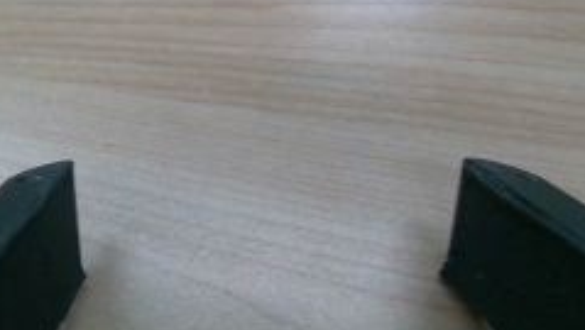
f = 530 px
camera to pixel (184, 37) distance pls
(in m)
0.133 metres

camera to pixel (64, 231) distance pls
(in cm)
8.1 centimetres

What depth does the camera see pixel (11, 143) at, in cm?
11.5 centimetres

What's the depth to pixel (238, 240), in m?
0.108 metres

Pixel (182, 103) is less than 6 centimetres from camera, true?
No

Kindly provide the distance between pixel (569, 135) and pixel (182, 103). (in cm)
8.7 centimetres

